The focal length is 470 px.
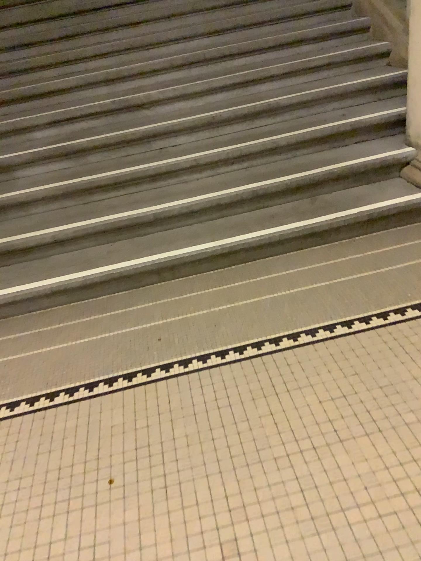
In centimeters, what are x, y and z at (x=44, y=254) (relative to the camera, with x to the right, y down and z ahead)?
(-96, -12, 269)

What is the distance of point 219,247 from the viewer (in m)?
2.55

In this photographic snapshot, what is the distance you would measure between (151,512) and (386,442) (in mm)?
755

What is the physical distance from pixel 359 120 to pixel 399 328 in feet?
5.33

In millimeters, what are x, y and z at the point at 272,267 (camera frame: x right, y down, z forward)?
(337, -38, 2518)

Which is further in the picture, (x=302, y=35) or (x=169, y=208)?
(x=302, y=35)

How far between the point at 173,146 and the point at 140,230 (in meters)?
0.70

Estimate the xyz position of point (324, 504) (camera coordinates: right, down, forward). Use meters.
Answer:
(0.33, 0.65, 1.33)

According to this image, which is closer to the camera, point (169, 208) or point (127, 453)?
point (127, 453)

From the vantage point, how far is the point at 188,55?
3605 millimetres

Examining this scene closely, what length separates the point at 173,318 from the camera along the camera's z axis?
2.28 meters

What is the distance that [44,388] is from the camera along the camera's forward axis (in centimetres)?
197

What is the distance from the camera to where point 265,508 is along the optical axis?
4.42ft

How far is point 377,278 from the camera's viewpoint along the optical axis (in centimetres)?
226

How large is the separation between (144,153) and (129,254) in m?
0.84

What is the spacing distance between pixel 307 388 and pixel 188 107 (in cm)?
228

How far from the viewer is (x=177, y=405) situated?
69.2 inches

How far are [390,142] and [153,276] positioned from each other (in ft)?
5.48

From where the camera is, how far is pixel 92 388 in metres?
1.91

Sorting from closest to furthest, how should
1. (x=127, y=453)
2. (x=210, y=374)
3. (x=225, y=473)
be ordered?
(x=225, y=473) → (x=127, y=453) → (x=210, y=374)

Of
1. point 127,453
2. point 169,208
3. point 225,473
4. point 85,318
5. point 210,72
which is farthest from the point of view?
point 210,72

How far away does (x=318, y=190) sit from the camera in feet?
9.19

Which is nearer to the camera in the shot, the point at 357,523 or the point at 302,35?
the point at 357,523
